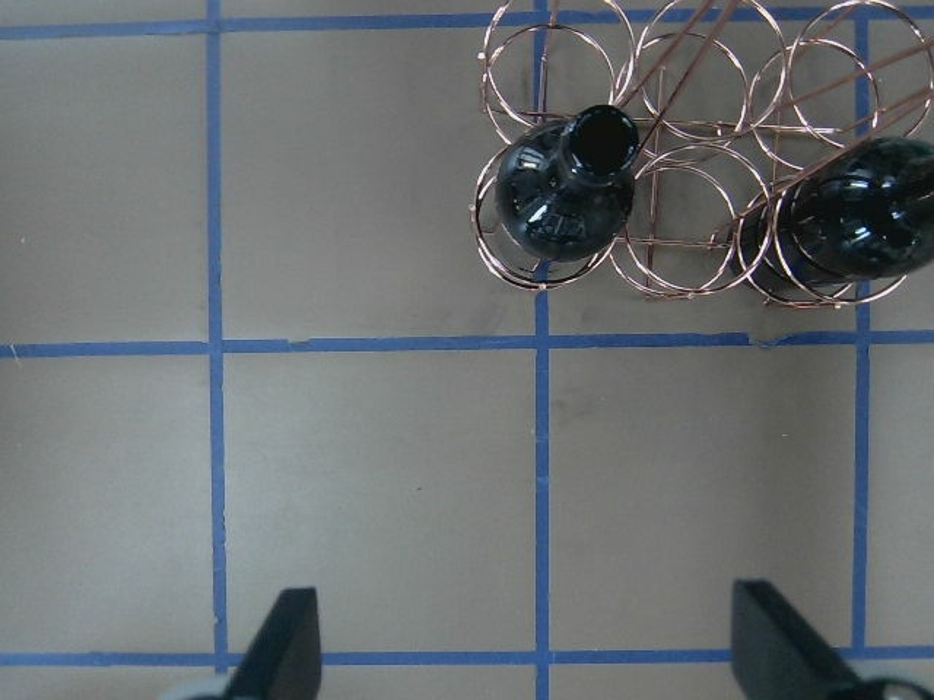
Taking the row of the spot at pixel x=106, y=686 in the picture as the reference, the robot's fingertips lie above it.
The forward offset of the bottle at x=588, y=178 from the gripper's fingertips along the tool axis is 10.2cm.
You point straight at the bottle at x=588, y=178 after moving 3.2cm to the right and 11.4cm up.
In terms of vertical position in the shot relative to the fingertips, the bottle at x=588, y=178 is further up.
